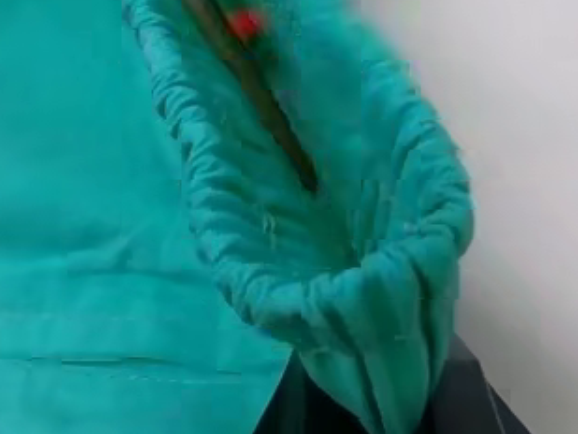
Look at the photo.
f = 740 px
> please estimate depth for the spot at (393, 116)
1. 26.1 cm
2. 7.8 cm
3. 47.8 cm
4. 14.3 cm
2. 7.8 cm
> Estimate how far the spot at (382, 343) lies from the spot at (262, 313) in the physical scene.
1.1 cm
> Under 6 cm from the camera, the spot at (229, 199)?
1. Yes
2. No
2. No
